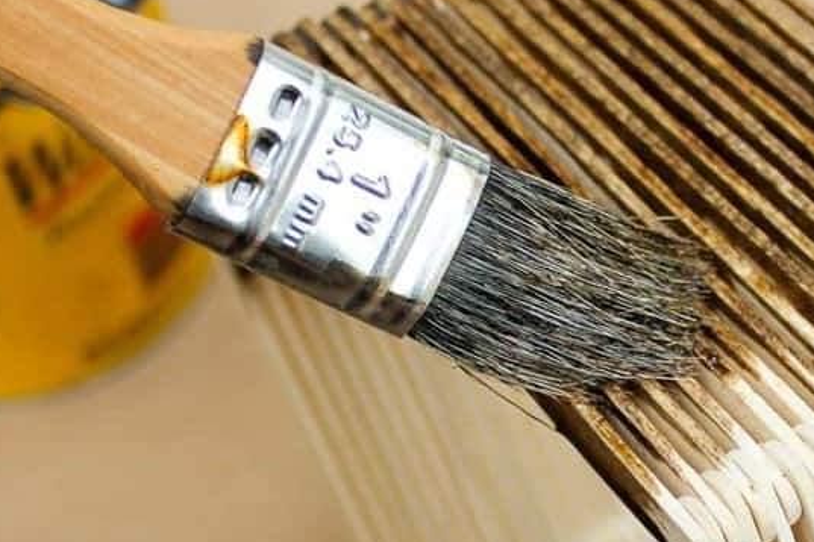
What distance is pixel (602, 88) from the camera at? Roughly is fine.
I'd say 33 cm.
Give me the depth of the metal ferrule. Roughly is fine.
The metal ferrule sits about 30 cm away.
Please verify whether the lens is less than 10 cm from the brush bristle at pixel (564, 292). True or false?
false
